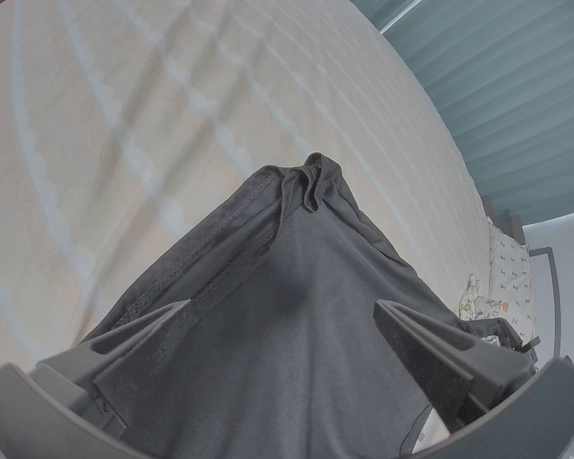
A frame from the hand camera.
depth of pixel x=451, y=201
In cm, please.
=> 48.8
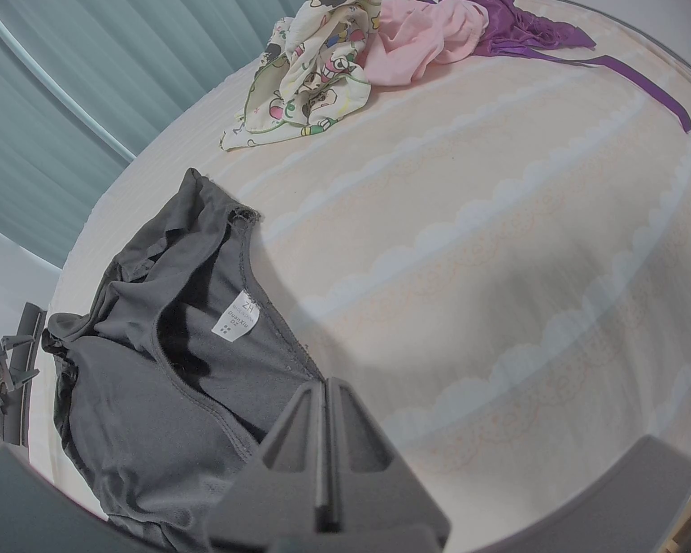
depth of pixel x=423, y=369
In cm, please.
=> 10.4
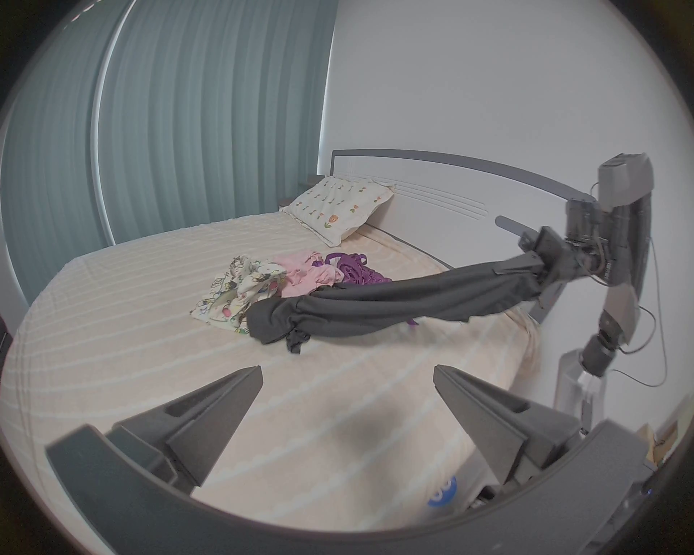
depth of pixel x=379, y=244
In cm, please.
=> 88.7
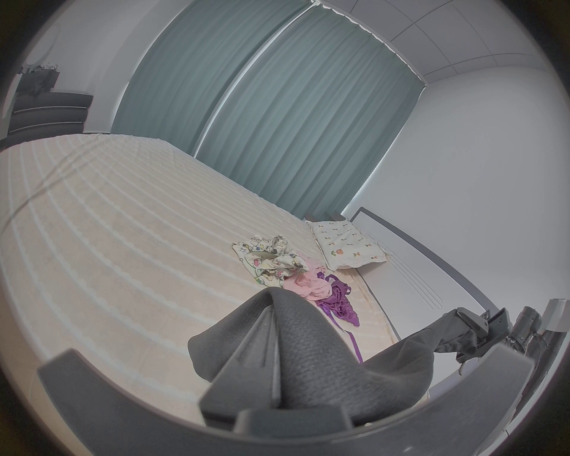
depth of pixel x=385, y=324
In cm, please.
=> 63.7
